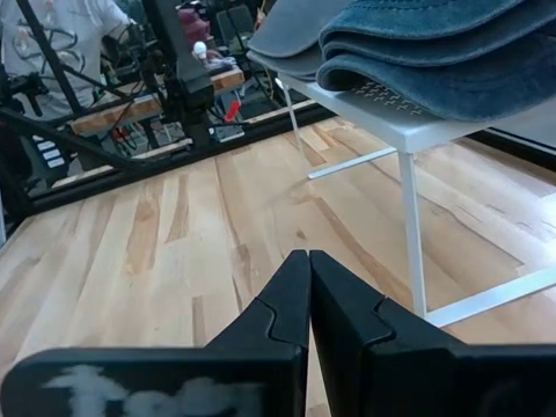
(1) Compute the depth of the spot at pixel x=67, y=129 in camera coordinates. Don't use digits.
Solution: one thousand six hundred seventy-seven millimetres
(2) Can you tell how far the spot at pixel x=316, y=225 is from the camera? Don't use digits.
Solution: four hundred thirty-seven millimetres
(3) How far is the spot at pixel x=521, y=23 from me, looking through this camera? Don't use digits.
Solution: one hundred seventy-six millimetres
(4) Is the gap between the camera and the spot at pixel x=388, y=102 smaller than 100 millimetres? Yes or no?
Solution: no
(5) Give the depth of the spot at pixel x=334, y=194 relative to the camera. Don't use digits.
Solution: four hundred ninety-one millimetres
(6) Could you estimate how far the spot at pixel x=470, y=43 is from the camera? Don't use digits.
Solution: one hundred seventy-nine millimetres
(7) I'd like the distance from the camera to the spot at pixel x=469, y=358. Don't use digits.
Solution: thirty-six millimetres
